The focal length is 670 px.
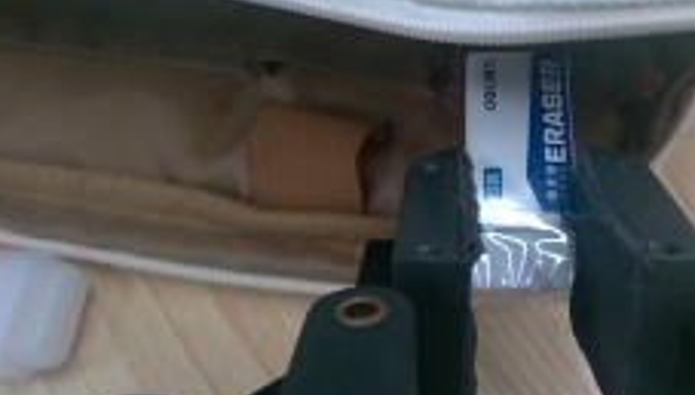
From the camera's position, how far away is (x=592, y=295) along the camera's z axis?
0.083 metres

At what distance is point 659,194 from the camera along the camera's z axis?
0.082 meters

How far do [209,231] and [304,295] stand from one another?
0.082 ft

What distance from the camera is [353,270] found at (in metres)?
0.141

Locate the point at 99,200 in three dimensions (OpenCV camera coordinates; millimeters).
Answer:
(-54, 0, 161)

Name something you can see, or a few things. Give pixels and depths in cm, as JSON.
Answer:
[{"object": "white eraser", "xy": [522, 173], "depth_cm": 9.4}]

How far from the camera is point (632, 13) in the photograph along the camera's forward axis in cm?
7.7

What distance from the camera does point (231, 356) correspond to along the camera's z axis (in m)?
0.146

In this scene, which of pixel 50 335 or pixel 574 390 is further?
pixel 50 335

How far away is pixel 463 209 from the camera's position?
3.35 inches

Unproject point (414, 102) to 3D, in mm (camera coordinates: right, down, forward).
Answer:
(16, -22, 152)

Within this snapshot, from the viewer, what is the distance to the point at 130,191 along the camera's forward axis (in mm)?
159

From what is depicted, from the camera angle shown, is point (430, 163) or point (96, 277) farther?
point (96, 277)

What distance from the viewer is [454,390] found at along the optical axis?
78mm

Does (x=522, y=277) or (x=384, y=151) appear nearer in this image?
(x=522, y=277)

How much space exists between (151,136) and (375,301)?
4.22 inches

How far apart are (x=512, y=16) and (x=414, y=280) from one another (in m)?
0.036

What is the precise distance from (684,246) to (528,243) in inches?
0.93
